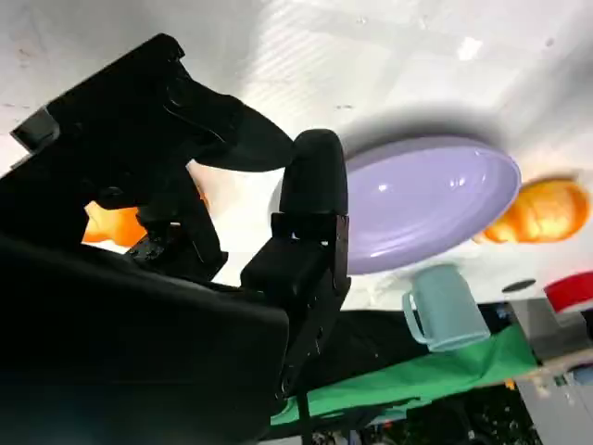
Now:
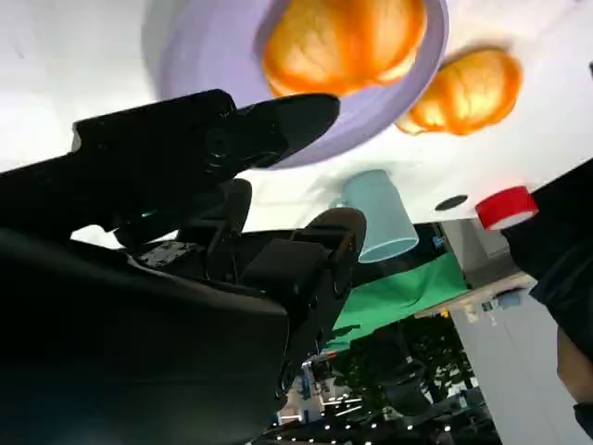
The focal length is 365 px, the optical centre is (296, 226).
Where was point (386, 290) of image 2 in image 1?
[447, 363]
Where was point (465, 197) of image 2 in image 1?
[533, 281]
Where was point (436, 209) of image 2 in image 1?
[503, 291]
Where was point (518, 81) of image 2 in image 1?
[586, 209]
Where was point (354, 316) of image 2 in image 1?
[413, 389]
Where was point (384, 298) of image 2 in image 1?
[446, 371]
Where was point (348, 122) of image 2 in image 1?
[425, 236]
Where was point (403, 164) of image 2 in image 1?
[471, 259]
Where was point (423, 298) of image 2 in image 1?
[489, 373]
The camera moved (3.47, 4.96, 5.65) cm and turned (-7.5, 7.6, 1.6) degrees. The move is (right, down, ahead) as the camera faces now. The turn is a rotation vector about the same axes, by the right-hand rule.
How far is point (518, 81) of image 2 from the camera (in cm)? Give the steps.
In image 1: (586, 209)
Lens distortion: small
Corrected for the turn = (586, 209) rotated by (7.5, -7.6, -1.6) degrees = (517, 157)
Disparity in y = 157 - 81 = 76 px
Pixels from centre = 157 - 226 = -69 px
Depth = (focal length × move down - pixels from centre × move ahead) / disparity = (365 × 4.96 - (-69) × 5.65) / 76 = (1810.4 - (-389.85)) / 76 = 2200.25 / 76 = 29.0 cm
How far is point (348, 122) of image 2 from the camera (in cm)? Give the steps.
In image 1: (425, 236)
Lens distortion: small
Corrected for the turn = (425, 236) rotated by (7.5, -7.6, -1.6) degrees = (373, 186)
Disparity in y = 186 - 122 = 64 px
Pixels from centre = 186 - 226 = -40 px
Depth = (focal length × move down - pixels from centre × move ahead) / disparity = (365 × 4.96 - (-40) × 5.65) / 64 = (1810.4 - (-226)) / 64 = 2036.4 / 64 = 31.8 cm
